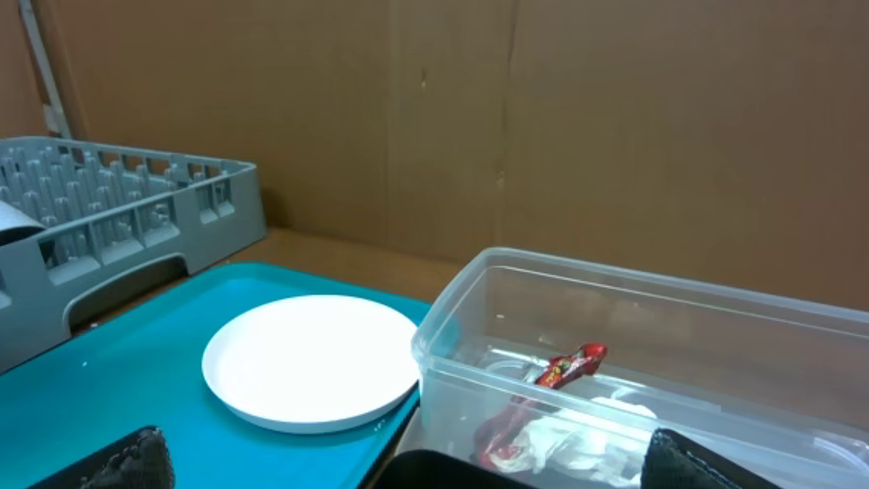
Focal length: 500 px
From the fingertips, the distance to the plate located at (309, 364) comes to 34.1 cm.
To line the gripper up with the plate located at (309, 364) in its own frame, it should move 8.4 cm left and 17.5 cm down.
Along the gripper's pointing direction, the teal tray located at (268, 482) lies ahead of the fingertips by 16.0 cm.
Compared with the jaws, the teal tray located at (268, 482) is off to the left.
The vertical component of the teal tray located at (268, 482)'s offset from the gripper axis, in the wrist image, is 18.2 cm down.
